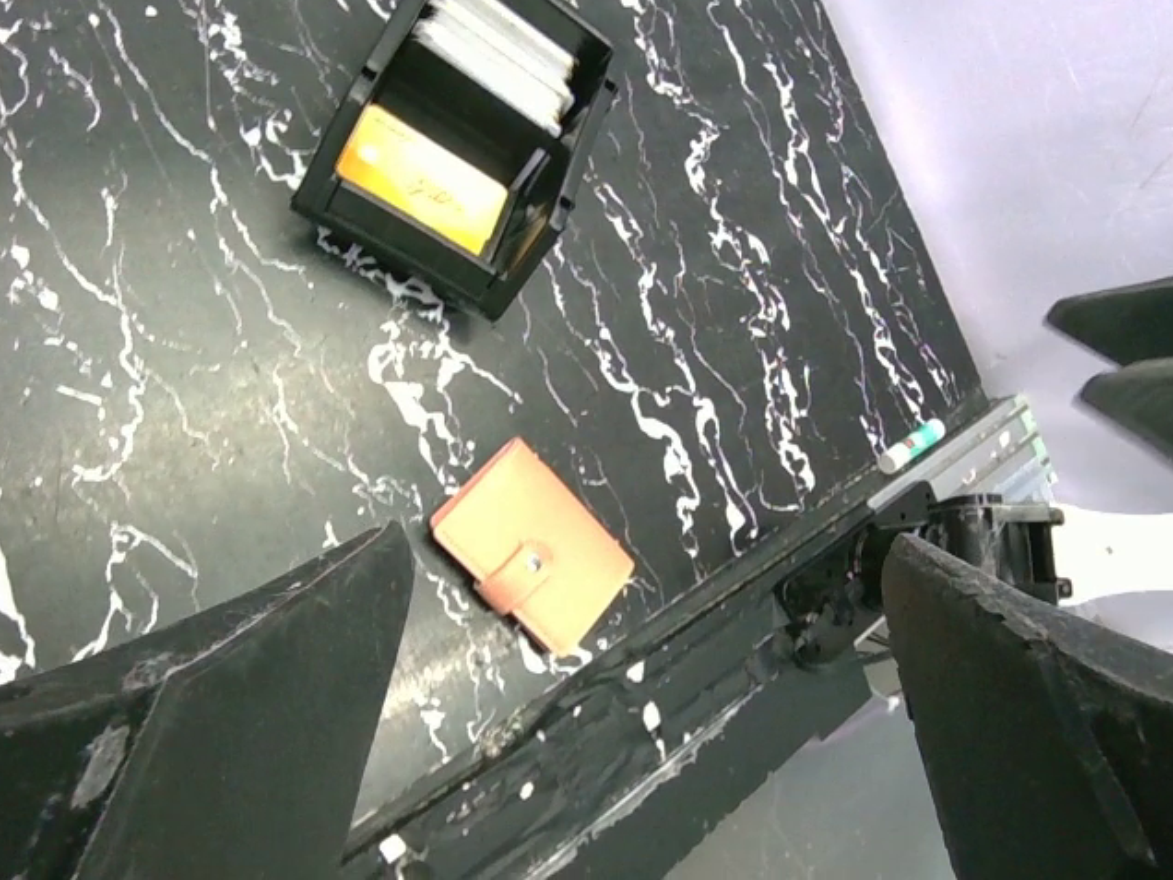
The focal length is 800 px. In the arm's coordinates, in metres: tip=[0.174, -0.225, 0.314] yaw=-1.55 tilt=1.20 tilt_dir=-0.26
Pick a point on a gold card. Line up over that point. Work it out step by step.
Gold card: pixel (393, 161)
Spot straight below the gripper: (290, 597)
Gap right in the image ≈ 0.024 m
Gap up in the image ≈ 0.234 m
Image right, in the arm's axes = (cos(yaw), sin(yaw)) = (cos(-1.55), sin(-1.55)) = (0.021, -1.000)
Image up, in the arm's axes = (-sin(yaw), cos(yaw)) = (1.000, 0.021)
Move = gap right * image right + gap up * image up = 0.024 * (0.021, -1.000) + 0.234 * (1.000, 0.021) = (0.235, -0.019) m
New position = tip + move = (0.174, -0.225) + (0.235, -0.019) = (0.409, -0.244) m
Length of the move = sqrt(0.235^2 + (-0.019)^2) = 0.236 m
Already lined up (within 0.02 m)? 0.236 >= 0.02, so no
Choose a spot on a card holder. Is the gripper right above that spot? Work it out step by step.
Card holder: pixel (519, 530)
Spot straight below the gripper: (290, 597)
Gap right in the image ≈ 0.113 m
Gap up in the image ≈ 0.040 m
Image right, in the arm's axes = (cos(yaw), sin(yaw)) = (cos(-1.55), sin(-1.55)) = (0.021, -1.000)
Image up, in the arm's axes = (-sin(yaw), cos(yaw)) = (1.000, 0.021)
Move = gap right * image right + gap up * image up = 0.113 * (0.021, -1.000) + 0.040 * (1.000, 0.021) = (0.042, -0.112) m
New position = tip + move = (0.174, -0.225) + (0.042, -0.112) = (0.216, -0.337) m
Length of the move = sqrt(0.042^2 + (-0.112)^2) = 0.120 m
Lined up (within 0.02 m)? 0.120 >= 0.02, so no
